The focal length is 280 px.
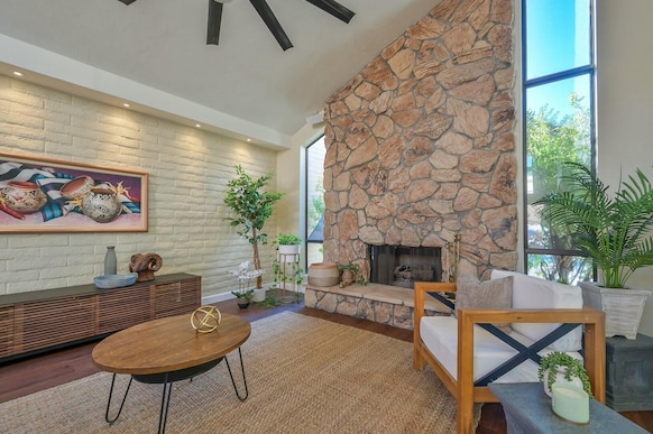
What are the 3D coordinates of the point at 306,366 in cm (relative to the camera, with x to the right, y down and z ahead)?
(-16, 122, 231)

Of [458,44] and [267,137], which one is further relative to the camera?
[267,137]

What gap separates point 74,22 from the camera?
8.71ft

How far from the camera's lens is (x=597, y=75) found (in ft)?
8.72

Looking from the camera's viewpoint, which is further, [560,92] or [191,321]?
[560,92]

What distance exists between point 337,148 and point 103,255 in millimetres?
3301

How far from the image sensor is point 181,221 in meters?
4.04

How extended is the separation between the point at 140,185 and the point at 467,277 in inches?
150

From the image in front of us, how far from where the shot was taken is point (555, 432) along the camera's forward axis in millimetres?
970

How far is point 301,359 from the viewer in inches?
95.6

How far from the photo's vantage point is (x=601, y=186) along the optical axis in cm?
234

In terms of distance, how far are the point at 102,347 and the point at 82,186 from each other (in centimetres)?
238

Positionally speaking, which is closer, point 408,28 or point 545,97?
point 545,97

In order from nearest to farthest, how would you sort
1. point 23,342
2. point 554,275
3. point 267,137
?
1. point 23,342
2. point 554,275
3. point 267,137

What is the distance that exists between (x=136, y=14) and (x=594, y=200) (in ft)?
14.0

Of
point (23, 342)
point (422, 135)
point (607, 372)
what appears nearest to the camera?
point (607, 372)

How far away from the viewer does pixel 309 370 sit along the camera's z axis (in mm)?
2236

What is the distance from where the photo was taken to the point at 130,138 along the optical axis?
3.57 m

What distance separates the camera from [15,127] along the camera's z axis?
280 centimetres

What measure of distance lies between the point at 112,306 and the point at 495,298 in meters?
3.52

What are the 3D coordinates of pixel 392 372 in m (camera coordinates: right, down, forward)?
(0.52, 1.22, 2.20)

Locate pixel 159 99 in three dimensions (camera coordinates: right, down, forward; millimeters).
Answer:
(-2032, -1437, 3546)

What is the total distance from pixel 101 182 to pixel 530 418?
421 centimetres
